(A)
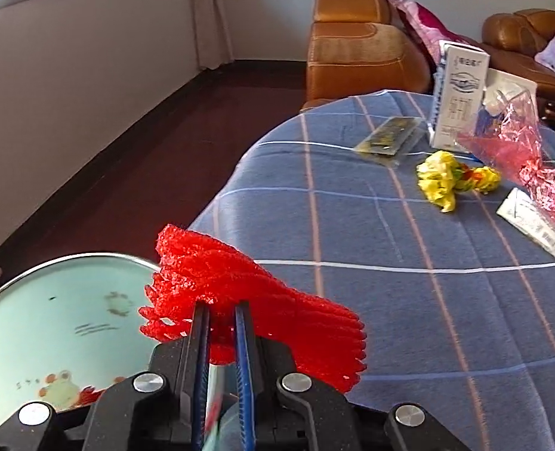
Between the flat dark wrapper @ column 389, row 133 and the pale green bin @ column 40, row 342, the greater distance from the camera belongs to the flat dark wrapper.
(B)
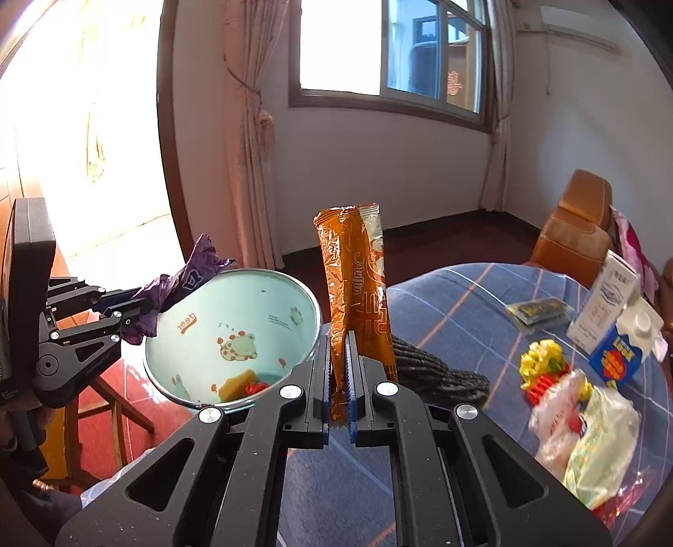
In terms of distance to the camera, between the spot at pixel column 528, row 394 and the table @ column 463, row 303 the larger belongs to the table @ column 463, row 303.
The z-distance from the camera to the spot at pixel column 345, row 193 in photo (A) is three hundred thirty-eight millimetres.
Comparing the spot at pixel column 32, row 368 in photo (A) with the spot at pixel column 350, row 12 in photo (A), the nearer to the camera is the spot at pixel column 32, row 368 in photo (A).
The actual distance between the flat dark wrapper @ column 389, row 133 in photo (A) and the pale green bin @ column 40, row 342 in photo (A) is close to four hundred thirty-six millimetres.
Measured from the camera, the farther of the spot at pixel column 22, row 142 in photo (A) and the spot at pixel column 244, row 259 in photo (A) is the spot at pixel column 22, row 142 in photo (A).
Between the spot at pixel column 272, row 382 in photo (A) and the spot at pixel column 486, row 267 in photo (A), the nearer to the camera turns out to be the spot at pixel column 272, row 382 in photo (A).
